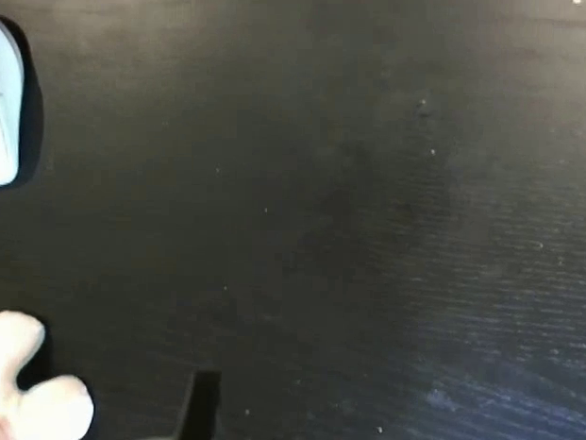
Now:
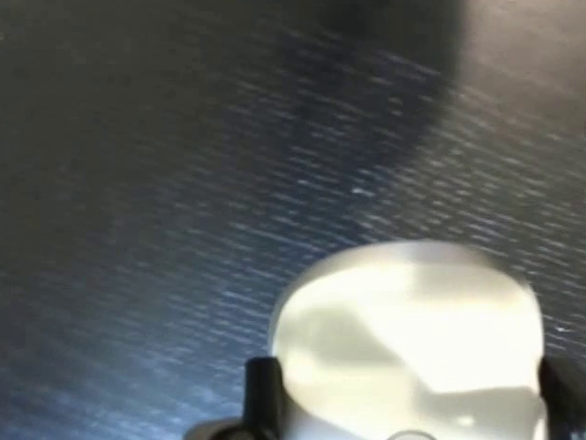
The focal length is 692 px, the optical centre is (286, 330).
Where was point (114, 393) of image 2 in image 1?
out of view
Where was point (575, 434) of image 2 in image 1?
on the gripper
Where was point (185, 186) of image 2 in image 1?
out of view
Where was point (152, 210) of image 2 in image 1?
out of view
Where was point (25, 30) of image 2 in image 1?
out of view
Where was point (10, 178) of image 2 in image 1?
out of view
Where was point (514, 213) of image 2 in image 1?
out of view
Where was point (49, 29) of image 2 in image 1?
out of view
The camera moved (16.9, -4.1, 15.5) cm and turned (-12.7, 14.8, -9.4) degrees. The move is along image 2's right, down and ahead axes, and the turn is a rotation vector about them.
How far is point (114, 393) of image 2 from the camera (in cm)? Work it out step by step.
Match in image 1: out of view, so can't triangulate
Depth ~ 27.9 cm
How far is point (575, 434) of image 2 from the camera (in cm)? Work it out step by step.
Match in image 1: it moves with the camera, so can't triangulate
Depth ~ 14.5 cm
